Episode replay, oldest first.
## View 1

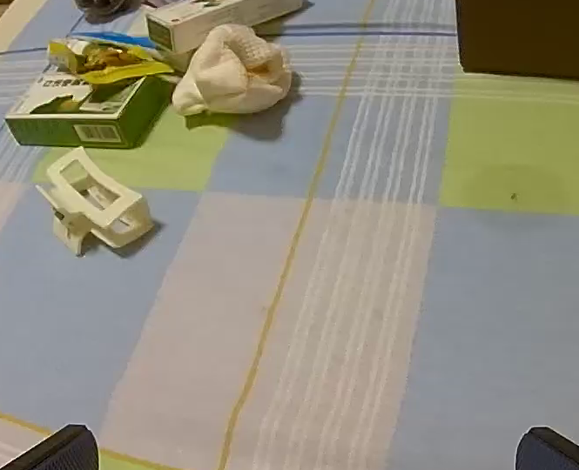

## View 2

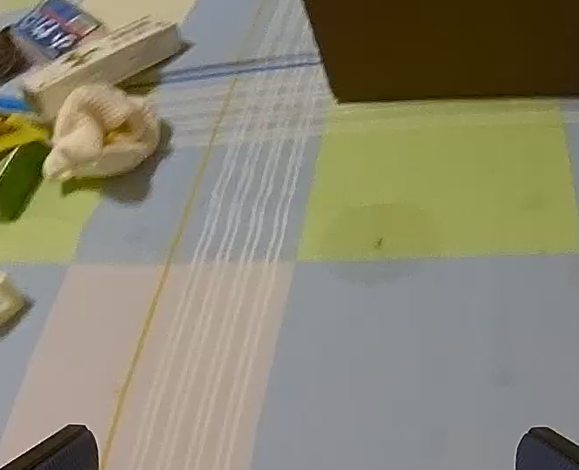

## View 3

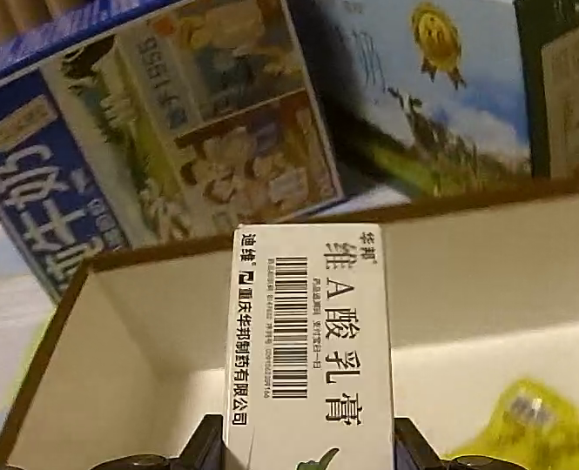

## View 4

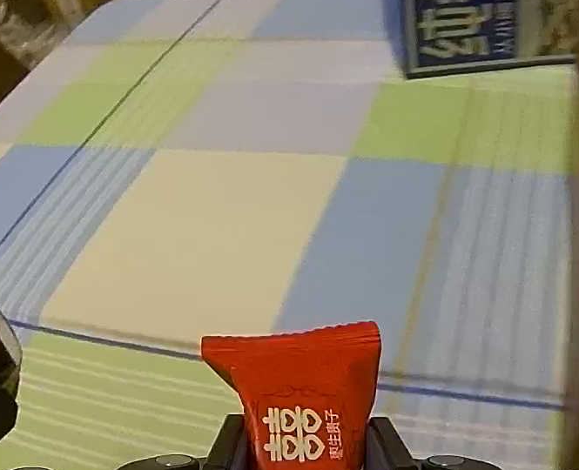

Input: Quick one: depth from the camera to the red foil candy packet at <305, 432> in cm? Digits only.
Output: 13.1
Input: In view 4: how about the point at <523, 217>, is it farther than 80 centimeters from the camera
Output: No
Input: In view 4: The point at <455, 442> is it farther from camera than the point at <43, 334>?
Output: No
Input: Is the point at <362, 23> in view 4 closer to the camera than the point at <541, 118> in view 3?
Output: No
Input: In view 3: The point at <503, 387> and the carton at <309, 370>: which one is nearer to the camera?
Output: carton at <309, 370>
